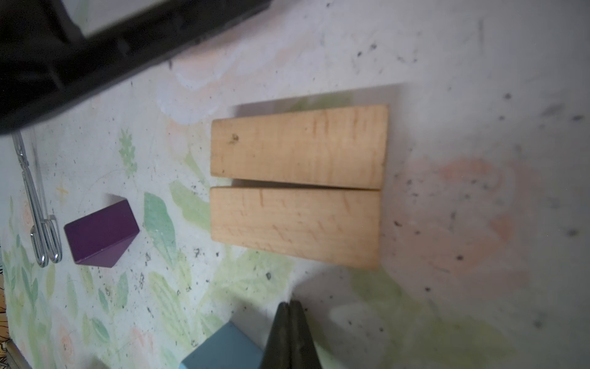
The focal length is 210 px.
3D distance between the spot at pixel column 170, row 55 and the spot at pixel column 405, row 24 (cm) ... 7.7
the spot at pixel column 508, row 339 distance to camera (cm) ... 6.3
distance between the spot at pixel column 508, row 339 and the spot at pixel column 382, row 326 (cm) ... 3.6
